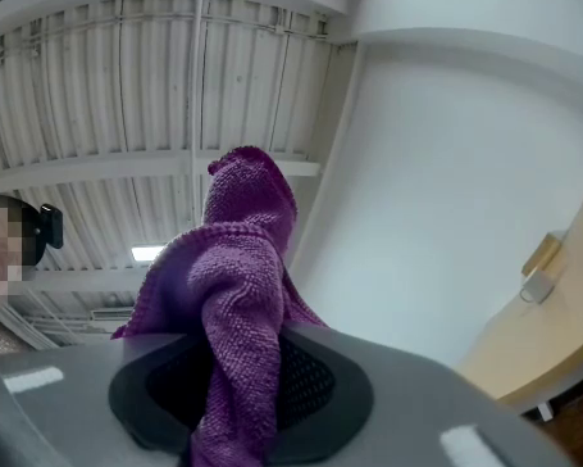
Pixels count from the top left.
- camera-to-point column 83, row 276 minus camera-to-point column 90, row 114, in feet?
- Roughly 2.7 feet farther from the camera.
